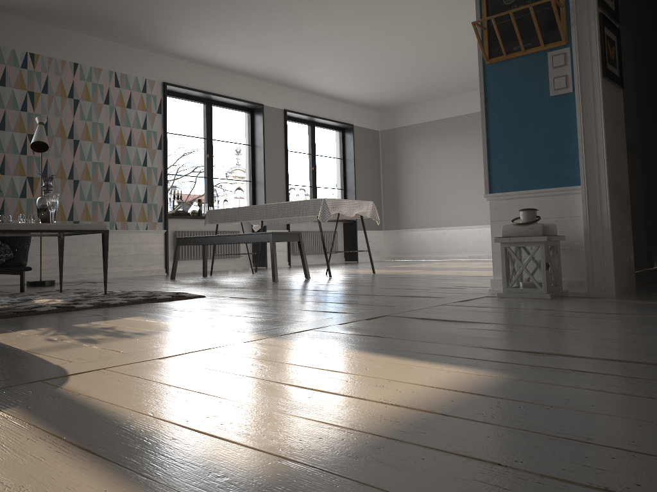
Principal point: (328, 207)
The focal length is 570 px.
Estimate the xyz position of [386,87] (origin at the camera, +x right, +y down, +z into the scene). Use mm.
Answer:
(994, -2053, 9713)

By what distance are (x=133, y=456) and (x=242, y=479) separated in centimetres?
20

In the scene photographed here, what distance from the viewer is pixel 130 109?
7.38 metres

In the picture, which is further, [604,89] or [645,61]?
[645,61]

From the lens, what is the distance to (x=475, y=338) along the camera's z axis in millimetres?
1771

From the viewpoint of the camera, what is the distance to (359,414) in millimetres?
1017

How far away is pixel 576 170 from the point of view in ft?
10.4

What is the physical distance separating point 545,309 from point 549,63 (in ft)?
5.05

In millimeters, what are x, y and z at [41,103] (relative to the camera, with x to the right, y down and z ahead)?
(-3306, -1197, 6536)

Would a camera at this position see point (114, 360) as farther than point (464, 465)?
Yes

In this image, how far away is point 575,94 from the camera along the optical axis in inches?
123

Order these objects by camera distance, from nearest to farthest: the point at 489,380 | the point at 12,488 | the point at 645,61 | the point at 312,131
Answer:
the point at 12,488
the point at 489,380
the point at 645,61
the point at 312,131

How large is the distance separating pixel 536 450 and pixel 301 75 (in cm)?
845

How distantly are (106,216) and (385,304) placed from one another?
5.16 m

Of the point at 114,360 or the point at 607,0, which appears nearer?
the point at 114,360

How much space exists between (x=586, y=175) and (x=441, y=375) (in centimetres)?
218

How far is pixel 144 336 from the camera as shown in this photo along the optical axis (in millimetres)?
2050

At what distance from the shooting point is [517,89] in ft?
11.1

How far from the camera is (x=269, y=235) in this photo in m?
5.24

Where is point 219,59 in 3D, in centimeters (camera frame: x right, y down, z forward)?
(-154, -209, 804)

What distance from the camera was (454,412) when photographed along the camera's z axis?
3.33ft

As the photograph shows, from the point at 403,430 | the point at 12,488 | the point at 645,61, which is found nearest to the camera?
the point at 12,488

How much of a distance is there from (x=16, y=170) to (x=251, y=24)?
314 cm
